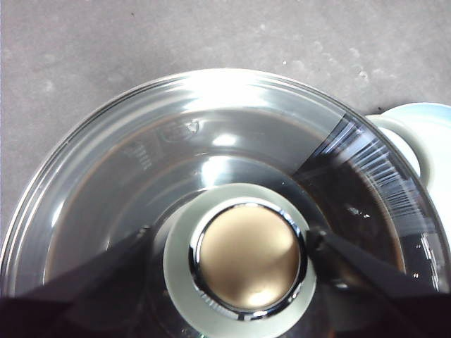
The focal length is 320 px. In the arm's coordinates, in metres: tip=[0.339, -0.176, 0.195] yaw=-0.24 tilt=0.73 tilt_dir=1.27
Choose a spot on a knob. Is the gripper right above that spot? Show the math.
Knob: at (244, 260)
Spot straight below the gripper: (230, 233)
Offset right in the picture ≈ 0.004 m
Offset up in the picture ≈ -0.012 m
Picture right, in the arm's axes = (cos(yaw), sin(yaw)) = (cos(-0.24), sin(-0.24)) = (0.971, -0.238)
Picture up, in the arm's axes = (-sin(yaw), cos(yaw)) = (0.238, 0.971)
Move = offset right × picture right + offset up × picture up = 0.004 × (0.971, -0.238) + (-0.012) × (0.238, 0.971) = (0.001, -0.013) m
Goal = tip + move = (0.339, -0.176) + (0.001, -0.013) = (0.340, -0.189) m
Distance to move = √(0.001² + (-0.013)²) = 0.013 m
Lined up (within 0.02 m)? 0.013 < 0.02, so yes
